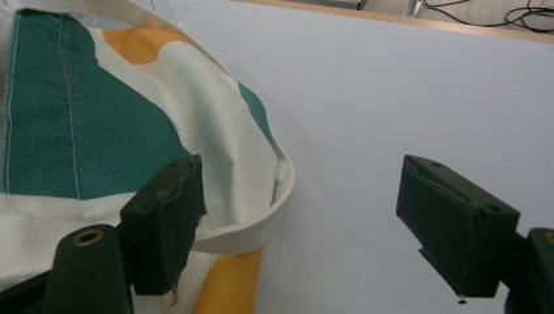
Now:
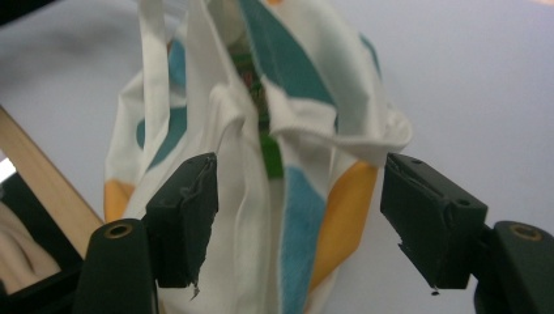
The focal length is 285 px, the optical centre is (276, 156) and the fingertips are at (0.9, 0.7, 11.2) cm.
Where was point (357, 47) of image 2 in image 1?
[225, 102]
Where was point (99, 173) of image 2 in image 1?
out of view
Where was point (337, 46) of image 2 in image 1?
[205, 103]
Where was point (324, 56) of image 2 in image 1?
[197, 115]
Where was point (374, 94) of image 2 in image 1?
[239, 157]
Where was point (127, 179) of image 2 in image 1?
out of view
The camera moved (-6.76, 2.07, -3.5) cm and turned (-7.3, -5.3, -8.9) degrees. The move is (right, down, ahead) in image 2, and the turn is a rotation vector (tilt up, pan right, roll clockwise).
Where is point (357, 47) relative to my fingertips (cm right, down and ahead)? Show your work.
Match in image 1: (225, 102)
Lens distortion: small
Without the rotation = (225, 102) rotated by (7.3, 5.3, 8.9) degrees = (262, 59)
Shift in x = 262 - 357 = -95 px
Pixels from centre = 262 - 276 = -14 px
Depth = (focal length × move right - pixels from centre × move ahead) / shift = (285 × (-6.76) - (-14) × (-3.5)) / (-95) = (-1926.6 - 49) / (-95) = -1975.6 / (-95) = 20.8 cm
Right of the camera = (x - centre x) × depth / focal length = (357 - 276) × 20.8 / 285 = 5.9 cm
Down from the camera = (y - centre y) × depth / focal length = (47 - 156) × 20.8 / 285 = -8.0 cm
From the fingertips = (right, down, depth) - fingertips = (5.9, -8.0, 20.8) - (0.9, 0.7, 11.2) = (5.0, -8.7, 9.6) cm
Between the fingers? no
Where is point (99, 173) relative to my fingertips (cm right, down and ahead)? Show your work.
Match in image 1: out of view, so can't triangulate
Depth by eye ≈ 27.7 cm
Right of the camera = (x - centre x) × depth / focal length = (99 - 276) × 27.7 / 285 = -17.2 cm
Down from the camera = (y - centre y) × depth / focal length = (173 - 156) × 27.7 / 285 = 1.7 cm
From the fingertips = (right, down, depth) - fingertips = (-17.2, 1.7, 27.7) - (0.9, 0.7, 11.2) = (-18.1, 1.0, 16.5) cm
Between the fingers? no
